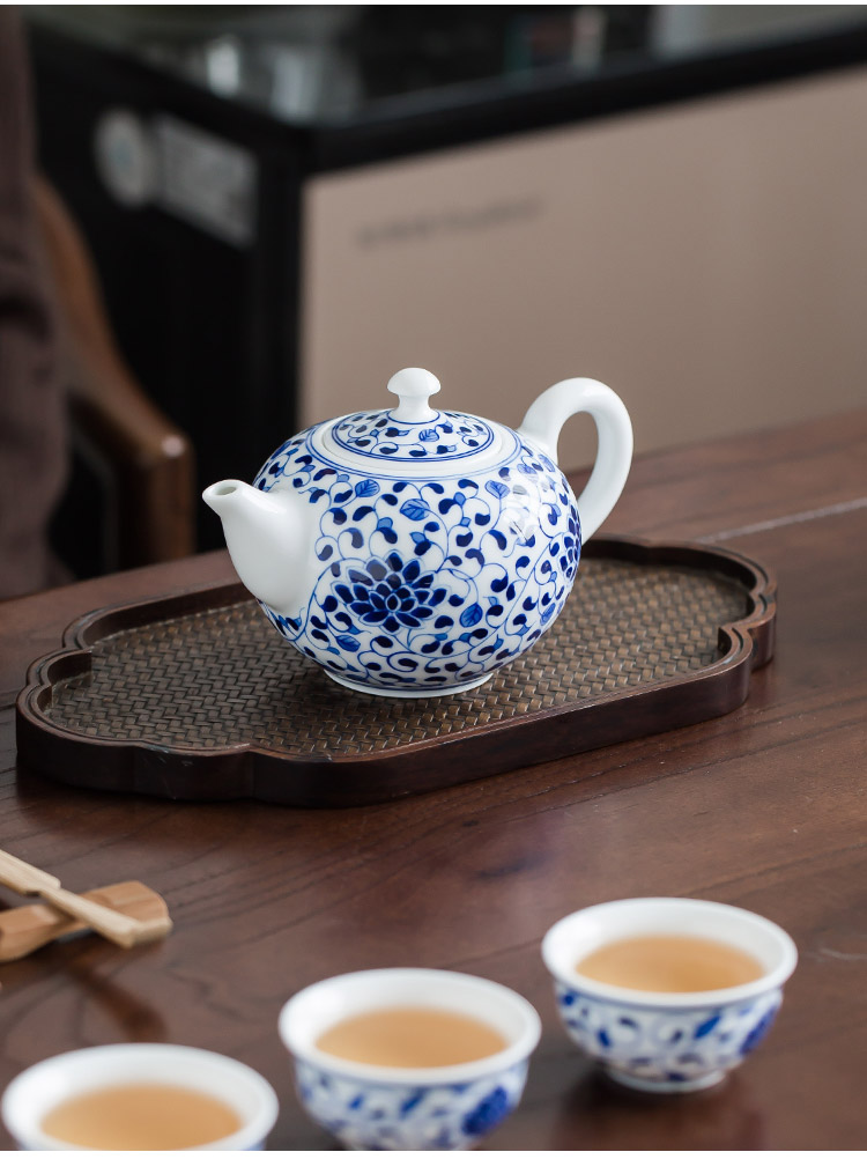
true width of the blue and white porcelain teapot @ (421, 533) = 133 millimetres.
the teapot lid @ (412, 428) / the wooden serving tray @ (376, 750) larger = The wooden serving tray.
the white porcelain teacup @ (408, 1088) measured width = 61 millimetres.
